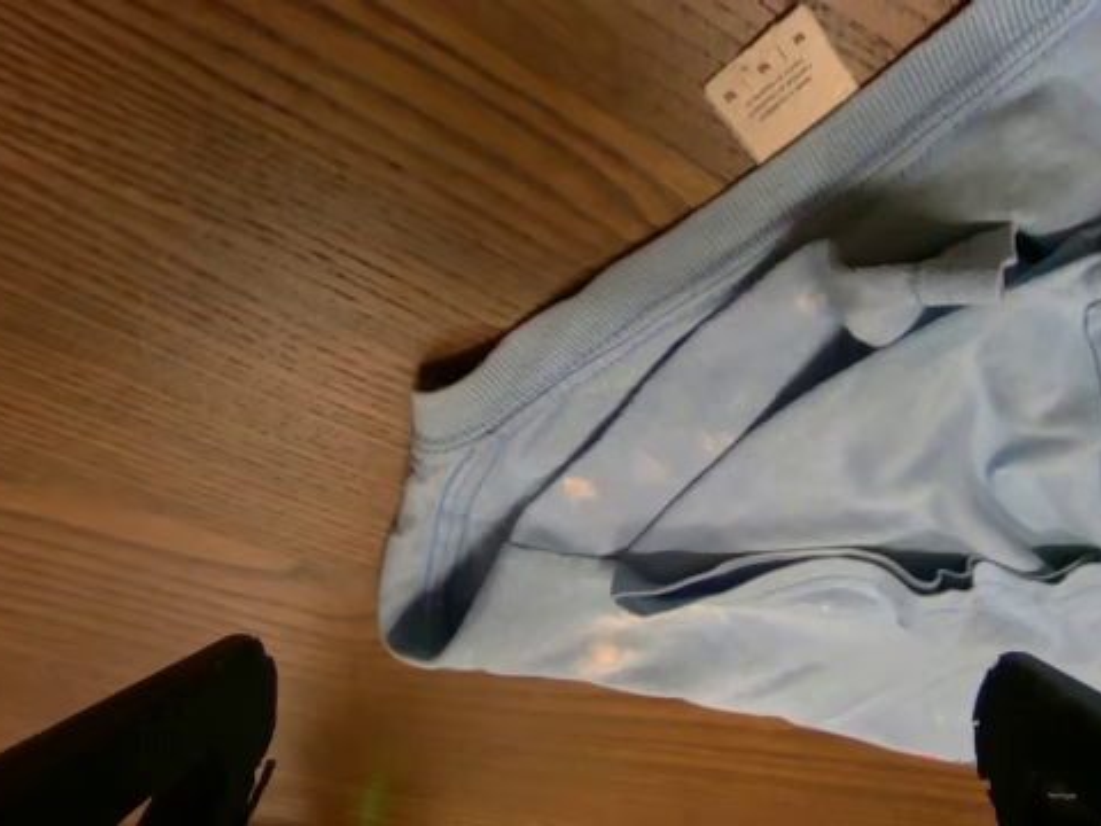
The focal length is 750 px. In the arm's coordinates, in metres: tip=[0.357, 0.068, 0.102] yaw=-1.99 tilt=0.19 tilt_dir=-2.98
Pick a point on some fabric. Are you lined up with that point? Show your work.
Fabric: pixel (932, 425)
Spot straight below the gripper: (582, 298)
Error right in the picture ≈ 0.100 m
Error up in the picture ≈ -0.043 m
Picture right, in the arm's axes = (cos(yaw), sin(yaw)) = (cos(-1.99), sin(-1.99)) = (-0.407, -0.913)
Picture up, in the arm's axes = (-sin(yaw), cos(yaw)) = (0.913, -0.407)
Move = error right × picture right + error up × picture up = 0.100 × (-0.407, -0.913) + (-0.043) × (0.913, -0.407) = (-0.080, -0.074) m
Target = tip + move = (0.357, 0.068) + (-0.080, -0.074) = (0.277, -0.006) m
Distance to move = √((-0.080)² + (-0.074)²) = 0.109 m
Lined up (within 0.02 m)? 0.109 ≥ 0.02, so no
